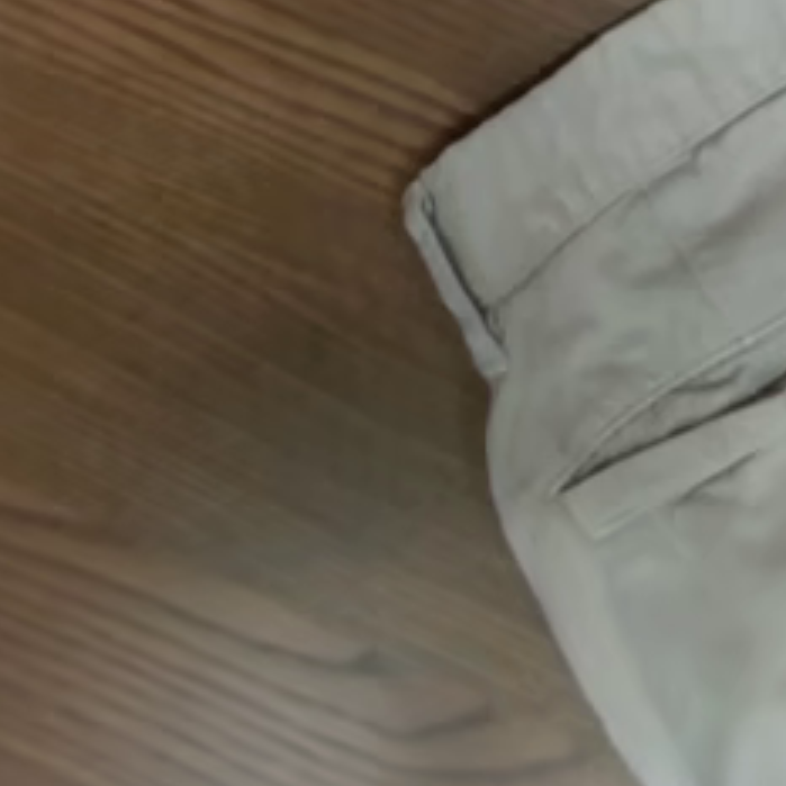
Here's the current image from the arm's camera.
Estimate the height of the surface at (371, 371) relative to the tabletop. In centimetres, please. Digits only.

0.0

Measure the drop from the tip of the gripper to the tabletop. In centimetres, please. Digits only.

22.0

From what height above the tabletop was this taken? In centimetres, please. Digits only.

31.2

